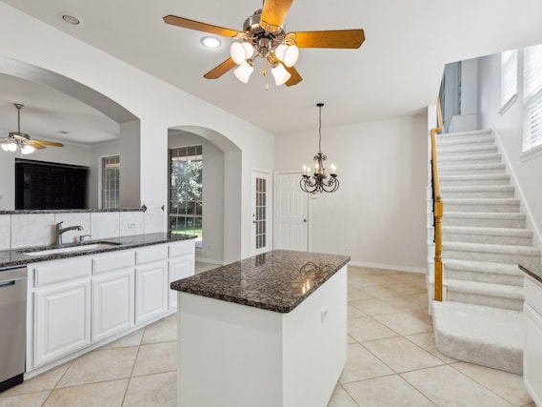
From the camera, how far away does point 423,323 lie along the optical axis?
10.3 ft

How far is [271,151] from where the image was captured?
665 cm

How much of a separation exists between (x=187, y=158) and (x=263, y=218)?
2168mm

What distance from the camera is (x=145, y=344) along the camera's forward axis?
260cm

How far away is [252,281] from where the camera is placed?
1.48 metres

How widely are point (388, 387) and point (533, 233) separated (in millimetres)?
2764

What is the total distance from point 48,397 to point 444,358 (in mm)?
2978

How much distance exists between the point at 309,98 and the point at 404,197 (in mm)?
2622

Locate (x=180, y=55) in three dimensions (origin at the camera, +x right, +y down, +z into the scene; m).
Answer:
(-0.99, -1.60, 3.09)

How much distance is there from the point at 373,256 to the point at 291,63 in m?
4.73

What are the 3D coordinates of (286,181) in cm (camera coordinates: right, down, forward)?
(33, -50, 655)

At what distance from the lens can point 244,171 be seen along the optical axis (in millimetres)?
5605

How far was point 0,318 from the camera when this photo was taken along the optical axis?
1.82 metres

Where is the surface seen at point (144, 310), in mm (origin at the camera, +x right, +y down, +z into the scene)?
(-1265, 1062, 2825)

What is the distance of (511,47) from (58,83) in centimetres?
458

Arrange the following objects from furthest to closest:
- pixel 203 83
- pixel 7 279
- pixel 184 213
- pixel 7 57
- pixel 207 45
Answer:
1. pixel 184 213
2. pixel 203 83
3. pixel 207 45
4. pixel 7 57
5. pixel 7 279

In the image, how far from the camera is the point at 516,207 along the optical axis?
3.92 metres

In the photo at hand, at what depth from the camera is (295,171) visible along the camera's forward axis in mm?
6429

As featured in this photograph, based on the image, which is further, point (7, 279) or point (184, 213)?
point (184, 213)

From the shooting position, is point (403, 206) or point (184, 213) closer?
point (403, 206)

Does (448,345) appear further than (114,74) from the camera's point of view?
No

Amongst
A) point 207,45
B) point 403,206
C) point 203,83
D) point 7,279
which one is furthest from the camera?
point 403,206

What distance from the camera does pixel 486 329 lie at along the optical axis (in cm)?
255
